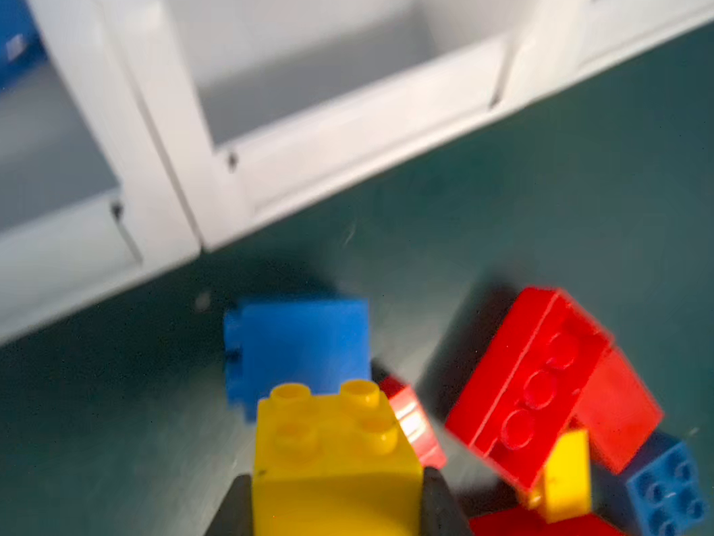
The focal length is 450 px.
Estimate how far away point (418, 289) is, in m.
0.178
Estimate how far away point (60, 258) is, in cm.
10.8
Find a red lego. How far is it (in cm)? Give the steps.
Position in the image: (513, 410)
Endpoints: (485, 461), (576, 304)
Apparent span = √((576 - 485)² + (461 - 304)²) = 181 px
Actual span ≈ 6.3 cm
Distance from the camera = focal length · actual span / apparent span = 450 · 6.3 / 181 = 15.7 cm
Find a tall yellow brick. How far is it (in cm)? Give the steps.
Position in the image: (338, 469)
Endpoints: (252, 487), (421, 487)
Apparent span = 421 - 252 = 169 px
Actual span ≈ 2.9 cm
Distance from the camera = focal length · actual span / apparent span = 450 · 2.9 / 169 = 7.7 cm
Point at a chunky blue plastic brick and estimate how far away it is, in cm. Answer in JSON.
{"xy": [648, 500], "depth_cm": 17.7}
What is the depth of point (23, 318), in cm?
11.0
